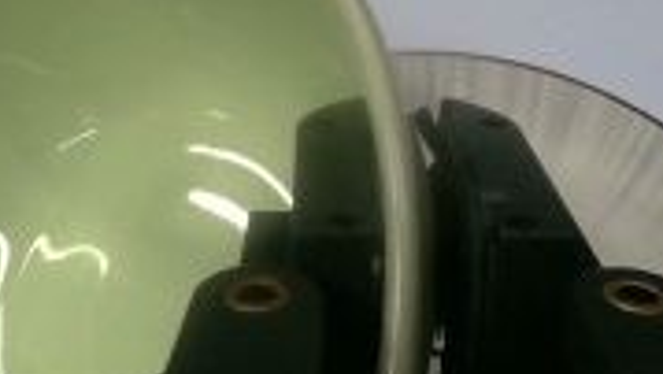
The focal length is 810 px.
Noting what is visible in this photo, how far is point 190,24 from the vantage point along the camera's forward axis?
152 millimetres

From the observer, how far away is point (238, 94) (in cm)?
16.0

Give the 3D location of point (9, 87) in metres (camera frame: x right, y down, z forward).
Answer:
(-0.066, -0.021, 0.164)

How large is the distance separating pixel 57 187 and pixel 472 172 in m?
0.113

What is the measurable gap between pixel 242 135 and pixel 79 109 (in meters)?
0.036

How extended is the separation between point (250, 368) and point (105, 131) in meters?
0.118

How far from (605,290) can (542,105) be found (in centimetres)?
14.0

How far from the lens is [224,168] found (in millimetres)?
166

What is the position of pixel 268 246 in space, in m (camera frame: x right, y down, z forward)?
(-0.007, 0.006, 0.085)

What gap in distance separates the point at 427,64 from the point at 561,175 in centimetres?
4.4

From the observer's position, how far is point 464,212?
0.269 feet

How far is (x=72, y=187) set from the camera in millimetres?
172

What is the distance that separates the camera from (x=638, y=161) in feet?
0.641

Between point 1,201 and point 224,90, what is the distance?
0.054m

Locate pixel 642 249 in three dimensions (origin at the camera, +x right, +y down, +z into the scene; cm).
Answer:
(7.5, 1.5, 19.6)

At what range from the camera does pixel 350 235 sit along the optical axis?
0.078m

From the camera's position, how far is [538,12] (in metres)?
0.250

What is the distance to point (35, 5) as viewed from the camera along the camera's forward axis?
154 mm
